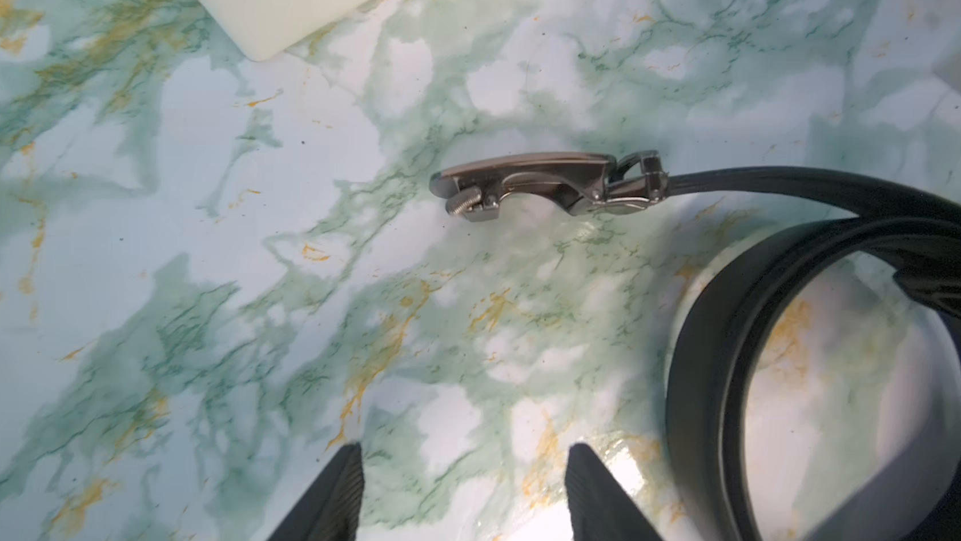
To land the fingertips on the buckle seen at (582, 181), translate the gripper 53 millimeters right, 39 millimeters up and 93 millimeters forward.
Pointing the TCP at the black belt seen at (749, 293) means moving it in the image up.
Along the gripper's pointing direction, the black belt seen at (749, 293) lies ahead of the fingertips by 55 millimeters.
The side-to-side move that centers the gripper on the black belt seen at (749, 293) is 106 millimeters right.
